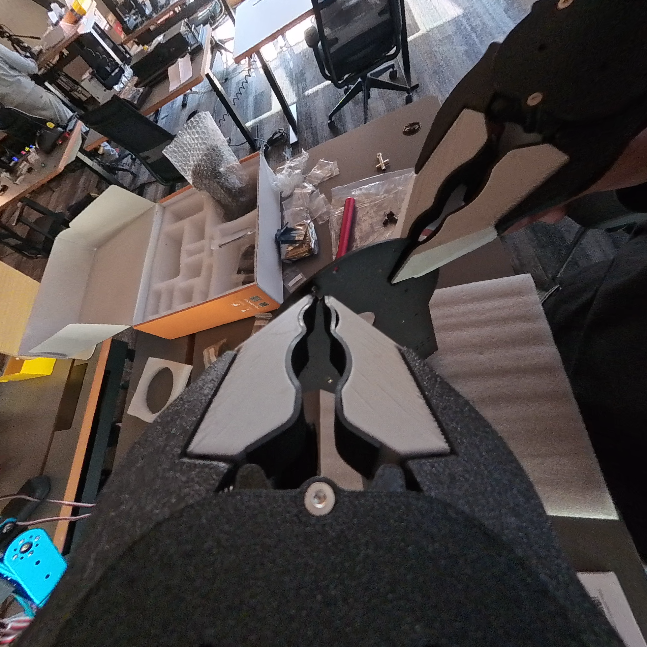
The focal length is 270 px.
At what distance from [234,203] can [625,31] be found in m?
0.579

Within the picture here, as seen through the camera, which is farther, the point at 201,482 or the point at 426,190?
the point at 426,190

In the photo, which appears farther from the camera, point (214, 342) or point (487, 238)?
point (214, 342)

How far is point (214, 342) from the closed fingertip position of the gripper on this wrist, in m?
0.452

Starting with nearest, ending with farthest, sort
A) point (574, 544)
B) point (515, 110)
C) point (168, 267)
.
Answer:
1. point (515, 110)
2. point (574, 544)
3. point (168, 267)

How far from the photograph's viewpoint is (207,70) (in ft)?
6.419

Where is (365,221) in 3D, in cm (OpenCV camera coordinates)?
(7.9, -18.9, 50.6)

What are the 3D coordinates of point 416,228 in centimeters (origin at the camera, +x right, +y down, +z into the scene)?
(5.8, -6.0, 17.0)

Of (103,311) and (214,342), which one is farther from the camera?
(103,311)

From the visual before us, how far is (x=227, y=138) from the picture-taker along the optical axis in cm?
285.0

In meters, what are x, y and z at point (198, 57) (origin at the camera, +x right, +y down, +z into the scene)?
(-0.920, -1.963, 2.000)

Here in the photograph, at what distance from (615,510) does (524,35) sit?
0.401 metres

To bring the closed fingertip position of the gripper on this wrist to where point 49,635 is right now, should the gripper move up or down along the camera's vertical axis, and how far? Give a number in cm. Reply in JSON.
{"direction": "down", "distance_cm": 6.0}

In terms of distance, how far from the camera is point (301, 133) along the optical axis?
243.9cm

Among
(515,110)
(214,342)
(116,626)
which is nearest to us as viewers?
(116,626)

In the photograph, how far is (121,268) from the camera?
65.3 centimetres

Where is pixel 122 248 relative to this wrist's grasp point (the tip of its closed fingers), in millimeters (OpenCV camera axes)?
(-508, -175, 533)

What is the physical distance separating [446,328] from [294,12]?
2.370 meters

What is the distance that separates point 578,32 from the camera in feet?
0.406

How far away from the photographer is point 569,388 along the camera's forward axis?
12.29 inches

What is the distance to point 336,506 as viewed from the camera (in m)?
0.051

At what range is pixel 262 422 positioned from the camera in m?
0.070

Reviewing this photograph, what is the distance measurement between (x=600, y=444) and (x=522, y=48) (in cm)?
37.1

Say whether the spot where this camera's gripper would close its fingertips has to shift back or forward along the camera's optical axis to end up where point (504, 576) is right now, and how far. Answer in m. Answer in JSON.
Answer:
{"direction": "back", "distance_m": 0.110}

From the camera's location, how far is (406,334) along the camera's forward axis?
0.859ft

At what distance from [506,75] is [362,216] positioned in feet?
1.256

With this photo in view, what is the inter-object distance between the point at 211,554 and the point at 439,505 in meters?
0.041
